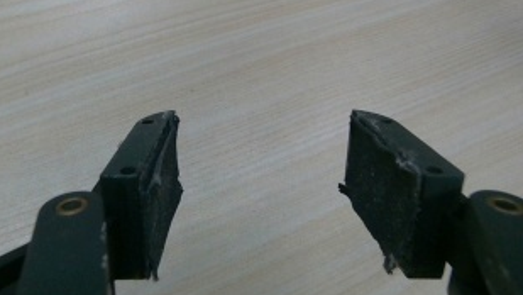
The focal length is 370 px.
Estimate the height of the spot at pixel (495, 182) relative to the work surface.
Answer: Approx. 0 mm
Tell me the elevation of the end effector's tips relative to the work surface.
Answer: Approx. 52 mm
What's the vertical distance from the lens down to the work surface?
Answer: Approx. 154 mm
